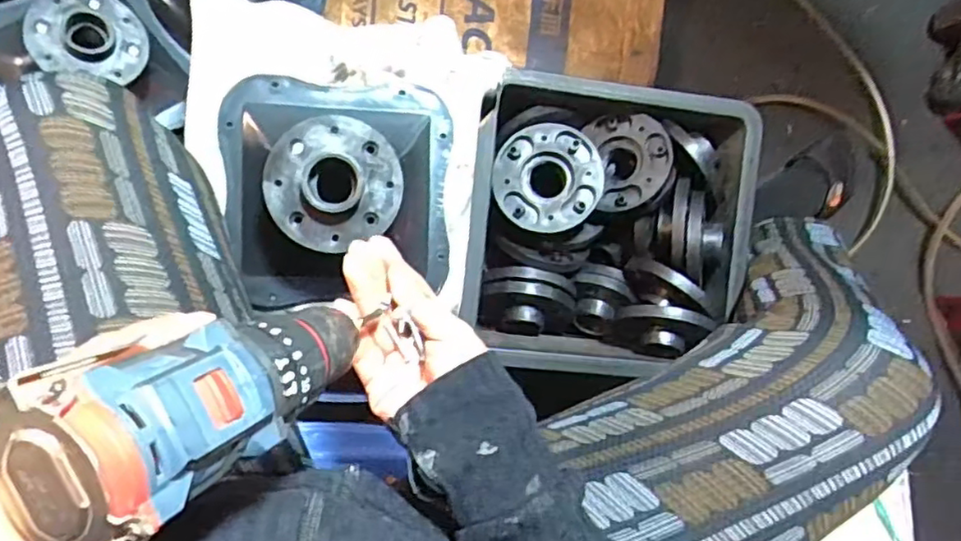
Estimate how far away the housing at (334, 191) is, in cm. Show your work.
Edge pixels: (217, 142), (453, 142)
Real span ≈ 18.2 cm
Span in the image = 453 - 217 = 236 px
Focal length ≈ 650 px
Depth = focal length · real span / span in the image = 650 · 18.2 / 236 = 50.1 cm
